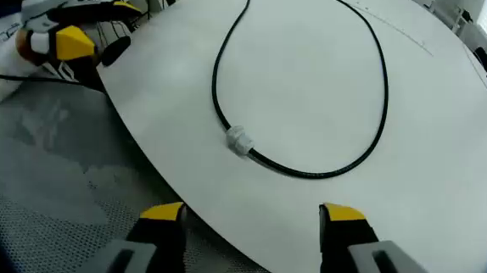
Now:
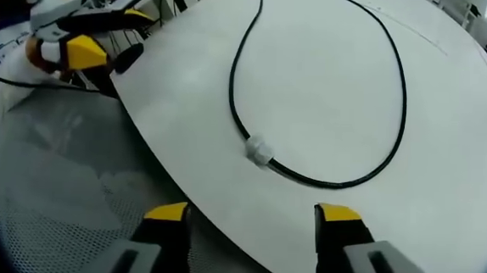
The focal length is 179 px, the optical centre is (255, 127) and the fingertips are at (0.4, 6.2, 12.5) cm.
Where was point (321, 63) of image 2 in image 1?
[305, 58]
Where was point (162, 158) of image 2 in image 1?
[148, 152]
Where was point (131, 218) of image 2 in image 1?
[118, 213]
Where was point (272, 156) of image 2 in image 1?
[252, 146]
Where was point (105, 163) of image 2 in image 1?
[91, 157]
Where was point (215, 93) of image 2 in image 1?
[200, 86]
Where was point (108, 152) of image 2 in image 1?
[94, 145]
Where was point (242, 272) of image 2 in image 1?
[226, 263]
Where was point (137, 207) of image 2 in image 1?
[123, 201]
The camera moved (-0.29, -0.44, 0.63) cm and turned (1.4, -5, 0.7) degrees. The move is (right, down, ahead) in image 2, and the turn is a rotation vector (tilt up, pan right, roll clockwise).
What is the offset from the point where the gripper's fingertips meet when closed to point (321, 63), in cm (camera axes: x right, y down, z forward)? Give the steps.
In image 1: (305, 58)
Lens distortion: small
With the camera's turn undone = (305, 58) rotated by (-1.4, 5, -0.7) degrees = (321, 60)
Disparity in y = 60 − 63 = -3 px, too small to triangulate
Depth by eye ≈ 24.9 cm
Right of the camera ≈ 10.3 cm
Down from the camera ≈ -9.9 cm
Offset = (right, down, depth) − fingertips = (10.3, -9.9, 24.9) − (0.4, 6.2, 12.5) = (9.9, -16.1, 12.4) cm
Between the fingers? no
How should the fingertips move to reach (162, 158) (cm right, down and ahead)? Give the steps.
In image 1: (148, 152)
Lens distortion: too large to triangulate
Depth by eye ≈ 21.9 cm
Right of the camera ≈ -12.6 cm
Down from the camera ≈ 4.3 cm
Offset = (right, down, depth) − fingertips = (-12.6, 4.3, 21.9) − (0.4, 6.2, 12.5) = (-13.0, -1.9, 9.4) cm
Between the fingers? no
